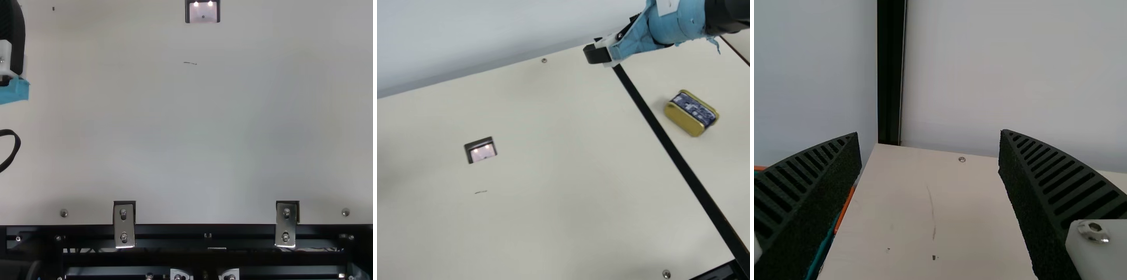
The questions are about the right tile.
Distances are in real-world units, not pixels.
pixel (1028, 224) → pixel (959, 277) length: 257 mm.
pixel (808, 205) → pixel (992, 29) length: 420 mm.
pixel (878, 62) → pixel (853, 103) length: 123 mm.
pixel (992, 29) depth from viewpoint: 428 mm.
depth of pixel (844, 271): 303 mm.
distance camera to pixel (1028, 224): 96 mm.
